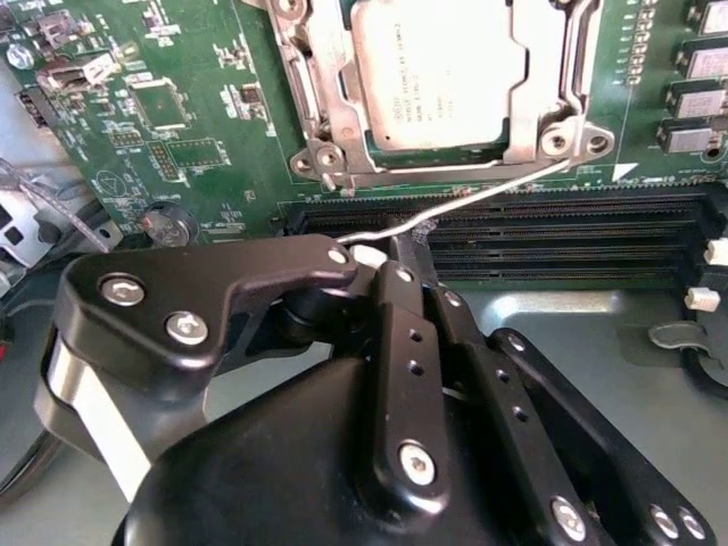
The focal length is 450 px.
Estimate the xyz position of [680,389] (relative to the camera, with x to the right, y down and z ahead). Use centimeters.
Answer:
(10.4, 3.9, 14.5)

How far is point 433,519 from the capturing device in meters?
0.061

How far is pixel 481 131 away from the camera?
13.0cm

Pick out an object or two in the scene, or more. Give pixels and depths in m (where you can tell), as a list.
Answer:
- motherboard (195, 149): 0.162 m
- thin wire locking lever (470, 199)

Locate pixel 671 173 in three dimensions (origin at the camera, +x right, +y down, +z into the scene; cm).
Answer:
(9.4, -3.0, 13.6)

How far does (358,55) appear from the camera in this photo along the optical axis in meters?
0.122

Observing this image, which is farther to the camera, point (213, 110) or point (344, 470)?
point (213, 110)

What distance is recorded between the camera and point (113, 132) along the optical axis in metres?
0.163

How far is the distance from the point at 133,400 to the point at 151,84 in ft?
0.388

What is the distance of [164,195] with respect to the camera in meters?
0.180

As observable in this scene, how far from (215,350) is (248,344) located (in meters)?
0.030

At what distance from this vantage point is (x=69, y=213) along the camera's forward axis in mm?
169

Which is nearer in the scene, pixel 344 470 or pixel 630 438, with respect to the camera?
pixel 344 470

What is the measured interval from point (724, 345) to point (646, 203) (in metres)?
0.058

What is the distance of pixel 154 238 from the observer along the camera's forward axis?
0.190 metres

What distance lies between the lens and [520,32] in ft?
0.366

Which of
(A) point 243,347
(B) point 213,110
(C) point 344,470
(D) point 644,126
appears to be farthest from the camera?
(B) point 213,110

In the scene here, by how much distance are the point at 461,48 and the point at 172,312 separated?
3.77 inches
